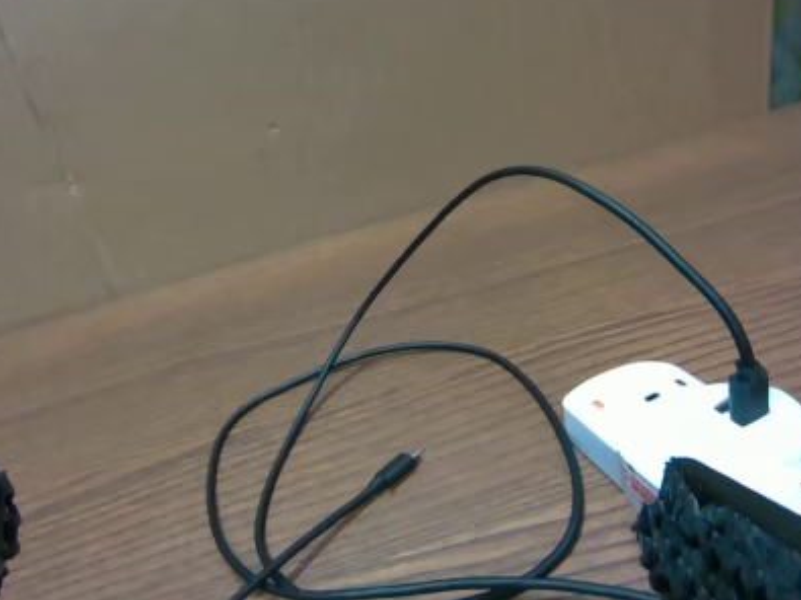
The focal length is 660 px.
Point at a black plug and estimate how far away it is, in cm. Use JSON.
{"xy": [747, 384], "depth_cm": 25.8}
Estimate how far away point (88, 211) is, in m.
0.608
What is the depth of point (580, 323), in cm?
41.8
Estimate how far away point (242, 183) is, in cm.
61.2
